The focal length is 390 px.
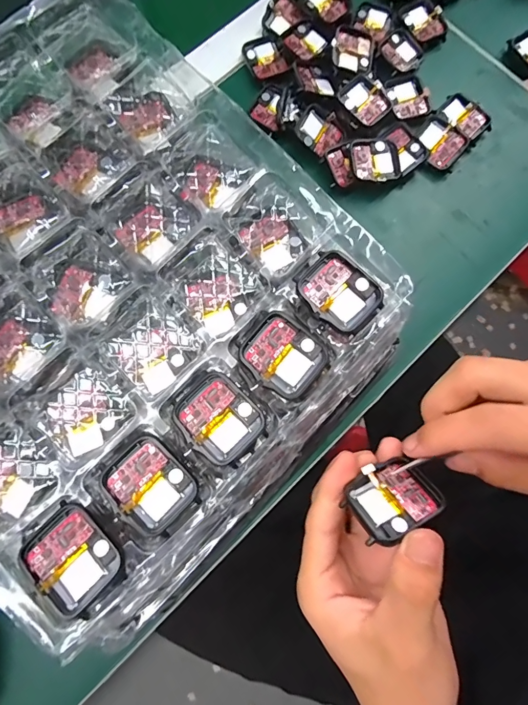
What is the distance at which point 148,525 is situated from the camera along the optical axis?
0.200 m

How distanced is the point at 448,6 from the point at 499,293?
0.902 m

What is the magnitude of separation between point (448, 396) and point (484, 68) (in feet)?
1.172

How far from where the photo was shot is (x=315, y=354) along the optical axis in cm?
21.9

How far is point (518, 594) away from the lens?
264 mm

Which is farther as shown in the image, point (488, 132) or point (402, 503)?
point (488, 132)

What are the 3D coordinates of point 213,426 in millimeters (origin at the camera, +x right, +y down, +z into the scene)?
(-27, 40, 210)

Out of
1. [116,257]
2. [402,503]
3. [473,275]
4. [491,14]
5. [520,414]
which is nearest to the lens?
[520,414]

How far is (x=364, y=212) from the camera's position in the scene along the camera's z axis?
0.330 metres

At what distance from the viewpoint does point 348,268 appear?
22.7cm

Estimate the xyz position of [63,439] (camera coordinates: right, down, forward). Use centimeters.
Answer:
(-10.7, 4.6, 20.8)

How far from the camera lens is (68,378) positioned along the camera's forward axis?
0.689 feet

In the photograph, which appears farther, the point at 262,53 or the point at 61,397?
the point at 262,53

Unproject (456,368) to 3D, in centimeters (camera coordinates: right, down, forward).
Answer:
(9.6, 0.8, 19.6)

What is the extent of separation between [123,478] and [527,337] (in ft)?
4.080

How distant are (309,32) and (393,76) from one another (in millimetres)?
86

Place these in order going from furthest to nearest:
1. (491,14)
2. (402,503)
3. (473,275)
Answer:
(491,14) > (473,275) > (402,503)

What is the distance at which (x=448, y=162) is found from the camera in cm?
34.2

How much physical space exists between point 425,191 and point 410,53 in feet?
0.441

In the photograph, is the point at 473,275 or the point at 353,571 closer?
the point at 353,571

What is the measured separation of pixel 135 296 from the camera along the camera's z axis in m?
0.225

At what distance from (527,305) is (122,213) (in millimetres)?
1222

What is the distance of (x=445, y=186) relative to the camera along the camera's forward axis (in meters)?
0.346
